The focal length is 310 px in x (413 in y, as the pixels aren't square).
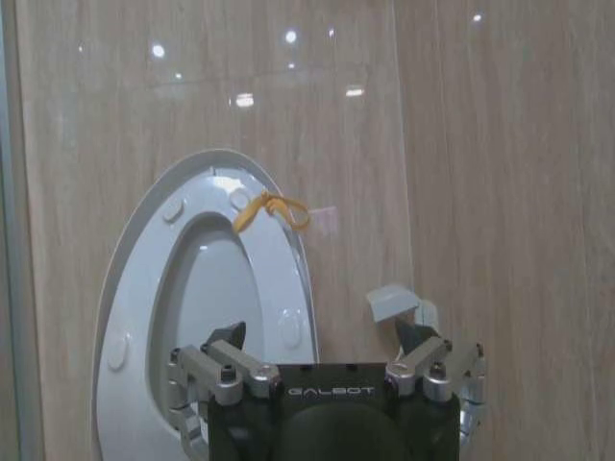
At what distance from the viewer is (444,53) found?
0.642 meters

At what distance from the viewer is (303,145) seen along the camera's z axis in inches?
35.52

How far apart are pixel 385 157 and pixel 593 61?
0.579m

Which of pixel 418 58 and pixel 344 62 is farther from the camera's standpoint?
pixel 344 62

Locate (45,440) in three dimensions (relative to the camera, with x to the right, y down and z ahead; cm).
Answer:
(-73.2, 42.1, 86.4)

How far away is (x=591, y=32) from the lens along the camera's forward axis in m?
0.336

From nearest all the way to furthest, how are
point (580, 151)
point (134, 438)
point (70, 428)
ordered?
point (580, 151) < point (134, 438) < point (70, 428)

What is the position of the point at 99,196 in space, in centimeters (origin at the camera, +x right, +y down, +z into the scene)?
(-60.4, -8.6, 89.1)

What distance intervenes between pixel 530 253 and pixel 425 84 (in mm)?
418

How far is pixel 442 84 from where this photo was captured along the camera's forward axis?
25.87 inches

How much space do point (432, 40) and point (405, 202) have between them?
330 mm

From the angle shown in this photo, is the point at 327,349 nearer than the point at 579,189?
No

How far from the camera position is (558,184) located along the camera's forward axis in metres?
0.382

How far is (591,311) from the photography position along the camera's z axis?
34.7cm

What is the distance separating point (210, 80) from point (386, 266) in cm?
63.9

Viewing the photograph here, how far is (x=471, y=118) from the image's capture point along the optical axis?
559 mm

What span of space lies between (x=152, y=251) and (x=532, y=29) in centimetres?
65.9

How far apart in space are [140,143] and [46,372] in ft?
1.795

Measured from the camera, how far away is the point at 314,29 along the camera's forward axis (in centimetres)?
89.6

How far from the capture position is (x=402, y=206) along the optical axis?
906mm

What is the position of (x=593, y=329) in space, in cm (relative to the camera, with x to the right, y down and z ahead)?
(31.0, 7.7, 34.5)

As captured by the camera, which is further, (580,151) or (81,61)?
(81,61)

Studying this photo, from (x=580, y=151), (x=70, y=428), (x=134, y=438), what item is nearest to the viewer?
(x=580, y=151)
